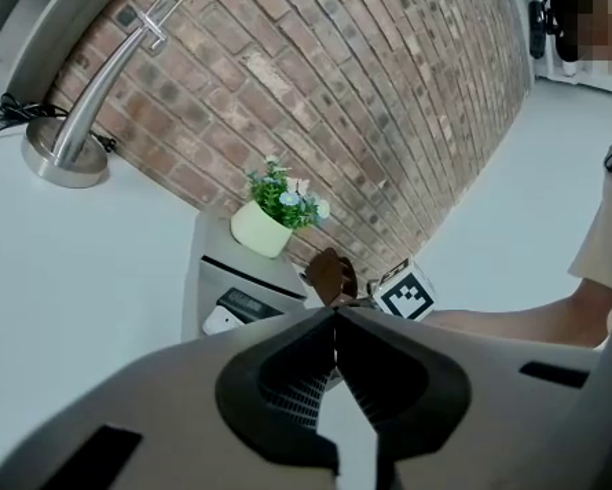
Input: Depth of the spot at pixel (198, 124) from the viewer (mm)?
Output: 382 mm
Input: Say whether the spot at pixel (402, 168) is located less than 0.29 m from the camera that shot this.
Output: No
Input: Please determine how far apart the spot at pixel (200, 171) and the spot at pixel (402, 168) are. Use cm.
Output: 63.3 cm
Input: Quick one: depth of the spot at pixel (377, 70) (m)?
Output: 0.422 m
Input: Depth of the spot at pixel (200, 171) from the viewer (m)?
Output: 0.441 m
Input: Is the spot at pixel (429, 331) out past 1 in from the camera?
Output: Yes
